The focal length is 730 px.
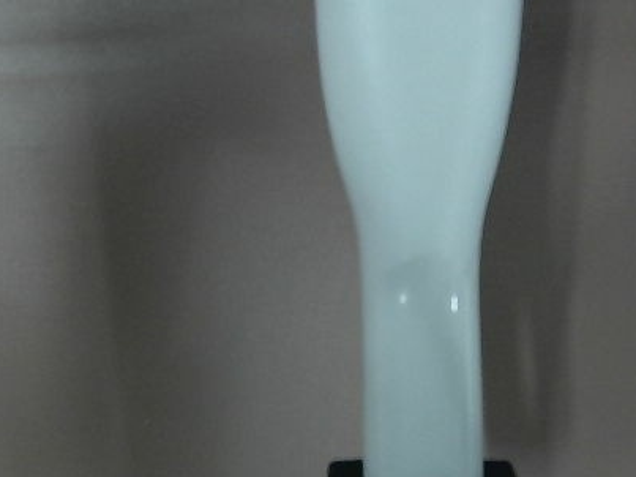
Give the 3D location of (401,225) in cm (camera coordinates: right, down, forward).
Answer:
(1.6, -0.3, 14.2)

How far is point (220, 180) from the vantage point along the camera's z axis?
215mm

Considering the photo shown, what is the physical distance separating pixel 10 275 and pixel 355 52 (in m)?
0.14

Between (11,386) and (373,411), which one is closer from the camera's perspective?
(373,411)

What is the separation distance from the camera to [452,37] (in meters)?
0.14

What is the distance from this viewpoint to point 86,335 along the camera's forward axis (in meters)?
0.23

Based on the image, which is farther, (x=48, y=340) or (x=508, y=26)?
(x=48, y=340)

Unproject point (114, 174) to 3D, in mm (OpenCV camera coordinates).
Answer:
(-59, -18, 217)

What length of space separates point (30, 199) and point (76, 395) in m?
0.06

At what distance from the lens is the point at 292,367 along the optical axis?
0.23 m

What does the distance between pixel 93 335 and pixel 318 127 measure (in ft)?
0.31

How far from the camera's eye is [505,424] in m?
0.23

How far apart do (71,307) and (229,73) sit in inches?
3.41

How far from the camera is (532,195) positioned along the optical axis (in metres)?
0.21

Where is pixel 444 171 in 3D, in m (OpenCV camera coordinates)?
(0.024, -0.013, 0.140)

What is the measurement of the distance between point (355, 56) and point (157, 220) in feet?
0.33

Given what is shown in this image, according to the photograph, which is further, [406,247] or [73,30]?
[73,30]

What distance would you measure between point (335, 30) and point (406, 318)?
0.06 meters

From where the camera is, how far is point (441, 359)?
141mm

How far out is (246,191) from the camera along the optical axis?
21.5 centimetres

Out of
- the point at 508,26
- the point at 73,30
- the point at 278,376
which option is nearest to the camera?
the point at 508,26

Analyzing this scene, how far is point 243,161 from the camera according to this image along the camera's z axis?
0.699 ft

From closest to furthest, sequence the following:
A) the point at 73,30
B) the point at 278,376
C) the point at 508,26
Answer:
1. the point at 508,26
2. the point at 73,30
3. the point at 278,376
